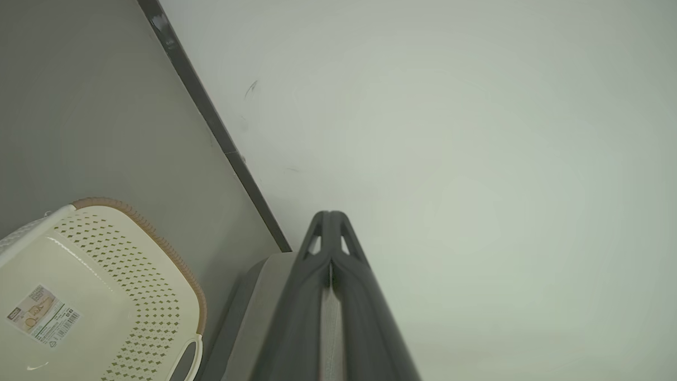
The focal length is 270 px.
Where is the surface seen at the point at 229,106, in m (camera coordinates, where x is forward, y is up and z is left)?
(0.551, 0.170, 0.223)

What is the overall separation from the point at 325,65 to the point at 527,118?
1.197ft

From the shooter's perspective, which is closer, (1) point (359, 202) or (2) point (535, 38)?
(2) point (535, 38)

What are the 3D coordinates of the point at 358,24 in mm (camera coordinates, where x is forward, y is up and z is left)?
(443, 269, -31)

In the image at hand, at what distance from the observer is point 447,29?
0.426m

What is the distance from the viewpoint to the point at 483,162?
0.507m

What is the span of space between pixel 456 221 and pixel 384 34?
0.386 m

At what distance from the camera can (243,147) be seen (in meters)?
0.587

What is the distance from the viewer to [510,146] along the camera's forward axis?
493 mm

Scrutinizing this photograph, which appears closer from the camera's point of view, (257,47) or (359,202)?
(257,47)

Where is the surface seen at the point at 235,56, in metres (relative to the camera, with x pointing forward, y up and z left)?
(0.504, 0.249, 0.192)

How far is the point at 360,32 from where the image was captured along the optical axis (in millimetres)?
448

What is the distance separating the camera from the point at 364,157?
54.6 centimetres

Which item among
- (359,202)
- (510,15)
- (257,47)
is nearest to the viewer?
(510,15)

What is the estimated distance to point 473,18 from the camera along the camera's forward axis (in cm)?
41.7

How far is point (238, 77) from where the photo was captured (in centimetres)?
52.1

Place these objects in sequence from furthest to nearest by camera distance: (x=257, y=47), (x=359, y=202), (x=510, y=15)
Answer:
(x=359, y=202) → (x=257, y=47) → (x=510, y=15)

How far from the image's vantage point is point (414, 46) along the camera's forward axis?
1.456 ft

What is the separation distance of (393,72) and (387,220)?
303 mm

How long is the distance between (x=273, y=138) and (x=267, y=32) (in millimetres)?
191

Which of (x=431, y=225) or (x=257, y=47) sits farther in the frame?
(x=431, y=225)

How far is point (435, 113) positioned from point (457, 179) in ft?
0.455

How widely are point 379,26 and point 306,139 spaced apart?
9.31 inches
